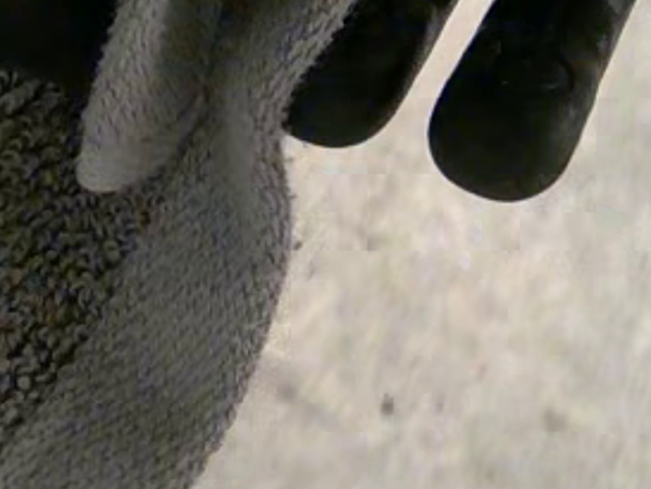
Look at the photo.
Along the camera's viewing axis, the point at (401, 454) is 23.6 in out.
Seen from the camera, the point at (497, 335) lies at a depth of 25.3 in.
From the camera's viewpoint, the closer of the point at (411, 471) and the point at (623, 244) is the point at (411, 471).
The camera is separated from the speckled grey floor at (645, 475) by 24.8 in.
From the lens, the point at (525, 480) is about 24.0 in away.
